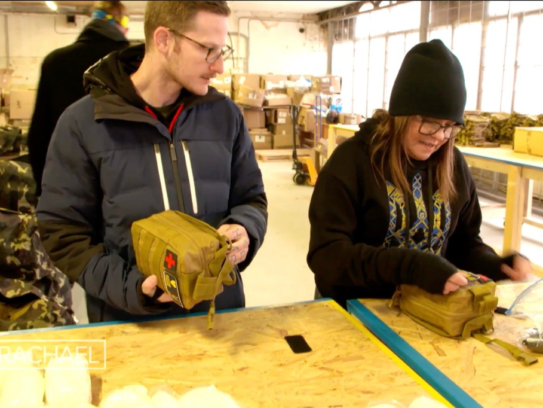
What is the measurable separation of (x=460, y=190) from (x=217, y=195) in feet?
2.39

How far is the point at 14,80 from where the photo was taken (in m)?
11.2

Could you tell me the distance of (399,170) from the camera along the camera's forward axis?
4.88 ft

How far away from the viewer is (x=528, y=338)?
120 centimetres

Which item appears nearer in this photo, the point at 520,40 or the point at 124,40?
the point at 124,40

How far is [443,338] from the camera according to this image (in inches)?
49.6

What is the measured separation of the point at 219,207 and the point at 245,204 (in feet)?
0.28

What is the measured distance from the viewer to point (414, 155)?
5.00ft

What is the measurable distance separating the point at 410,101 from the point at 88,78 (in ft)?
2.76

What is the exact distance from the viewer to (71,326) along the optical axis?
4.27 feet

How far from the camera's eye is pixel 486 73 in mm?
6775

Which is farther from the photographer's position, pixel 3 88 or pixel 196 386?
pixel 3 88

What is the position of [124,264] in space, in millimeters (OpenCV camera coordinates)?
(-352, 144, 1288)

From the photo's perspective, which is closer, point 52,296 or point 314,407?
point 314,407

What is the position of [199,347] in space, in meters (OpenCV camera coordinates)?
(-0.16, 0.32, 1.20)

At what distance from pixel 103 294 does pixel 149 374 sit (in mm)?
265

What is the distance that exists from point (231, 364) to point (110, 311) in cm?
45

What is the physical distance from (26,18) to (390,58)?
24.5ft

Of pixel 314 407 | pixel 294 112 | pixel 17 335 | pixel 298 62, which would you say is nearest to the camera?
pixel 314 407

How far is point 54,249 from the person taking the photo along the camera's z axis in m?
1.27

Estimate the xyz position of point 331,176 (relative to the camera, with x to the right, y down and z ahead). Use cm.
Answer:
(17, -8, 149)

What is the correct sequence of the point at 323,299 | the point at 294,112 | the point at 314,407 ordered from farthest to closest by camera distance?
the point at 294,112
the point at 323,299
the point at 314,407

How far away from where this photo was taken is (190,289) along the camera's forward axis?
3.56ft
